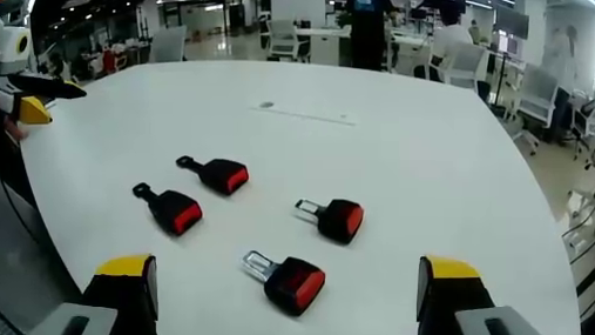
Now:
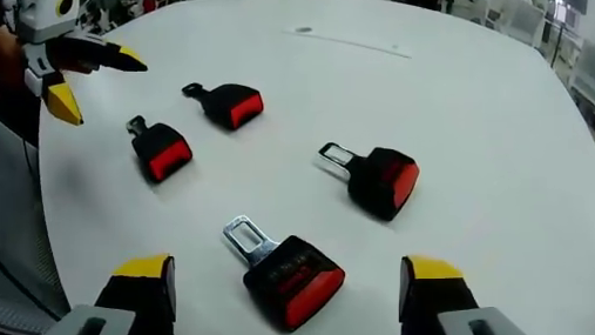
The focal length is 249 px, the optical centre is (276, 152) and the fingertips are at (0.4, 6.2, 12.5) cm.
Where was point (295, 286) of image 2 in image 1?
[297, 282]
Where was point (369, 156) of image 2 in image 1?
[328, 206]
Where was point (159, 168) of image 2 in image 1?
[180, 225]
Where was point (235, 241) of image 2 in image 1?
[250, 267]
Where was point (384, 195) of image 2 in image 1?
[341, 228]
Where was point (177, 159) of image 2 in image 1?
[192, 217]
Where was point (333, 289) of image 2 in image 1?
[321, 284]
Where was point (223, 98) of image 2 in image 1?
[217, 170]
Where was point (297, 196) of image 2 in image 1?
[284, 235]
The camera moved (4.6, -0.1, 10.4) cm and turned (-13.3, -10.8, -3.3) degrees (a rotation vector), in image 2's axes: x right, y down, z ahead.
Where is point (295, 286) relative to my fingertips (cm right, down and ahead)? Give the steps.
In image 1: (297, 282)
Lens distortion: too large to triangulate
Depth ≈ 12.6 cm
Right of the camera ≈ 1.1 cm
Down from the camera ≈ 7.6 cm
Offset = (right, down, depth) − fingertips = (1.1, 7.6, 12.6) − (0.4, 6.2, 12.5) = (0.7, 1.4, 0.1) cm
Between the fingers? maybe
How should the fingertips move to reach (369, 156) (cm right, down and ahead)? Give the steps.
In image 1: (328, 206)
Lens distortion: small
With the camera's turn undone = (328, 206) rotated by (13.3, 10.8, 3.3) degrees = (376, 153)
Disparity in x = 376 − 369 = 7 px, too small to triangulate
Depth ≈ 20.0 cm
Right of the camera ≈ 7.8 cm
Down from the camera ≈ 0.4 cm
Offset = (right, down, depth) − fingertips = (7.8, 0.4, 20.0) − (0.4, 6.2, 12.5) = (7.4, -5.8, 7.5) cm
Between the fingers? no
